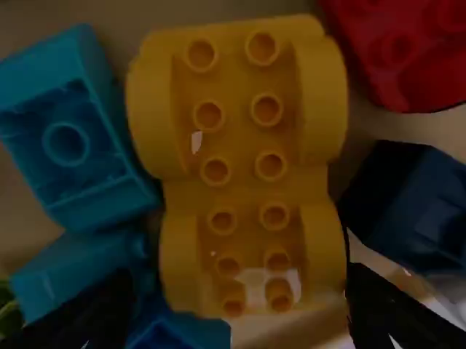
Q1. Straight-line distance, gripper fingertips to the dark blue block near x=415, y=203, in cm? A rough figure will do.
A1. 6 centimetres

